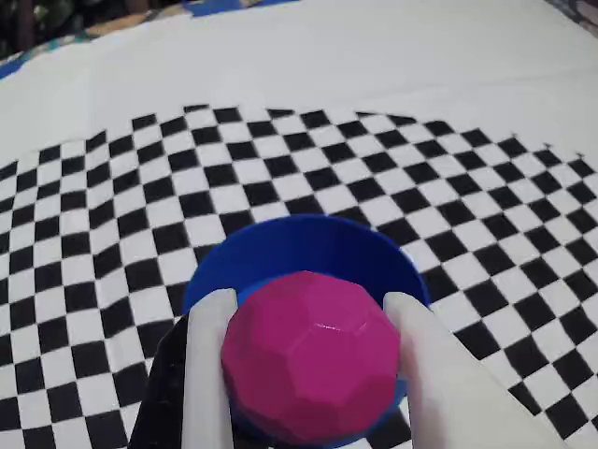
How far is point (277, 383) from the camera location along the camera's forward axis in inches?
3.30

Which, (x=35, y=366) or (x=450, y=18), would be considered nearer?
(x=35, y=366)

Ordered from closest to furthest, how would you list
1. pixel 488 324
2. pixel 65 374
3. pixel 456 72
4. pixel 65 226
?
pixel 65 374, pixel 488 324, pixel 65 226, pixel 456 72

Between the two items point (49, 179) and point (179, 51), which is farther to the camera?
point (179, 51)

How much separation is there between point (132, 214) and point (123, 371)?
0.343 feet

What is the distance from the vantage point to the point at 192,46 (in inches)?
17.48

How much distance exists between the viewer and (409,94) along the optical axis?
393 millimetres

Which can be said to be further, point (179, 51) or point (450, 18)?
point (450, 18)

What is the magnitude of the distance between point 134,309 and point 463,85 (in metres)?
0.314

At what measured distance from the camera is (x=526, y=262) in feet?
0.892

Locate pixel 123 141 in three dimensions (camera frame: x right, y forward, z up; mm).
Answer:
(-152, 336, 57)

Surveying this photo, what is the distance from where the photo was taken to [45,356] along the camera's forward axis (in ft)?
0.701

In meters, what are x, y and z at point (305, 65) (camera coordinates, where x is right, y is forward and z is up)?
(-0.026, 0.417, 0.131)

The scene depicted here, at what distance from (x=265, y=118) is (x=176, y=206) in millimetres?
105

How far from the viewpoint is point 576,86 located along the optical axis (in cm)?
43.1

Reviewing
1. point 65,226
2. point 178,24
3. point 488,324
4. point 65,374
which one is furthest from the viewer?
point 178,24

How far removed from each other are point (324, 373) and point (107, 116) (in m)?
0.349

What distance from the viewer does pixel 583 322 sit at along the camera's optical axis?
24.3 cm

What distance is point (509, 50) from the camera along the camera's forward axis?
472 mm

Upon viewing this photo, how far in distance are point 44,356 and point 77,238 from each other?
83 millimetres

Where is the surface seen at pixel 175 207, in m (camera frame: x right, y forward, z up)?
(-0.094, 0.289, 0.008)

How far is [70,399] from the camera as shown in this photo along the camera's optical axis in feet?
0.654

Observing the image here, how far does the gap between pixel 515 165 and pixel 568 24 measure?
362 millimetres
